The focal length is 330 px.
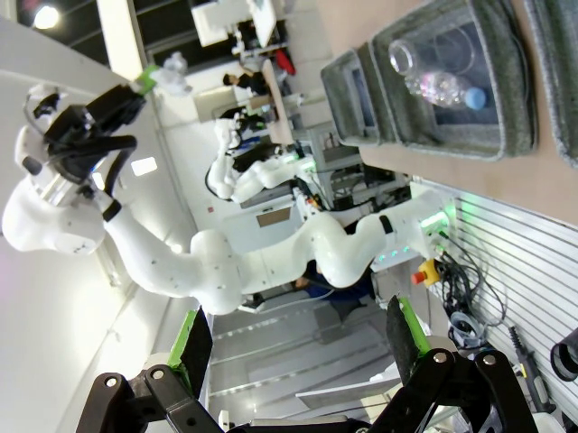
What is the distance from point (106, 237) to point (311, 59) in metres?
2.782

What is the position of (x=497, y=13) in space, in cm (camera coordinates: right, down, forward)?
(24.7, -25.1, 27.1)

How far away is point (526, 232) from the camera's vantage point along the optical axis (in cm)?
55.7

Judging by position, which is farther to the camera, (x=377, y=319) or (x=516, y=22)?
(x=377, y=319)

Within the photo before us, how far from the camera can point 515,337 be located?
63.6 cm

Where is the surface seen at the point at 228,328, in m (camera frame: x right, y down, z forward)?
(-0.854, 1.477, 4.572)

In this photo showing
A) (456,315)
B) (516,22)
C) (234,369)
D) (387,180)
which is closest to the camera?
(516,22)

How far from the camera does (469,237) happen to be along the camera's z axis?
788 mm

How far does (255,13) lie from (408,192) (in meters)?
1.833

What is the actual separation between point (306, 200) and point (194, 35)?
482.7 centimetres

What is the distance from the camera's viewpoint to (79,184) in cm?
39.9

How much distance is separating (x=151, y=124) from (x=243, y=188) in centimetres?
423.8

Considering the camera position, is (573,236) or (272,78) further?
(272,78)

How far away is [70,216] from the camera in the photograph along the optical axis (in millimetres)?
416

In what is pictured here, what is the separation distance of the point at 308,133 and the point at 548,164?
2.144m

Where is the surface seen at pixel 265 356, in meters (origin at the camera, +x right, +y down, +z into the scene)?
(-0.281, 1.651, 3.967)

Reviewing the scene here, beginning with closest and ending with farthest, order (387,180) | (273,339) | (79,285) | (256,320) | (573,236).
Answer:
(573,236), (79,285), (387,180), (273,339), (256,320)

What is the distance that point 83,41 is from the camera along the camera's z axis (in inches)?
185.94

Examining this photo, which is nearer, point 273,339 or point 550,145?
point 550,145

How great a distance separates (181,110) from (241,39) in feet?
7.662

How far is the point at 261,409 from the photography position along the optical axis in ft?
10.318

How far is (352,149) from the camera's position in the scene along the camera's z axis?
250.8 cm

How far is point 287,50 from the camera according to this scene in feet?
13.043
